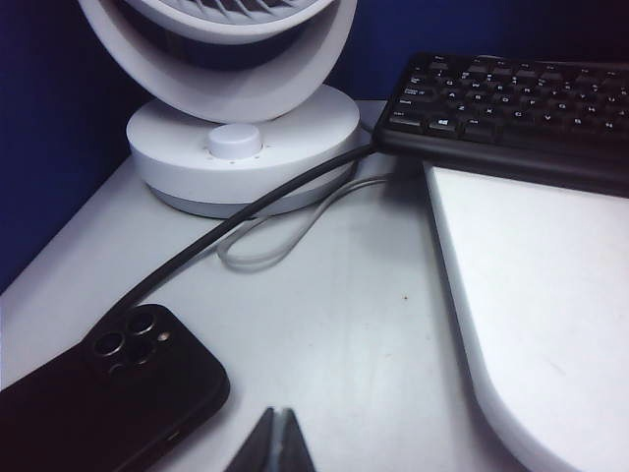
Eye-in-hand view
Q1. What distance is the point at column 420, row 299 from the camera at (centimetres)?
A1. 26.5

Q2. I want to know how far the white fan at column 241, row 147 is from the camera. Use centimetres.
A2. 32.3

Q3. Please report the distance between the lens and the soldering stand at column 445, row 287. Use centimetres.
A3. can't see any soldering stand

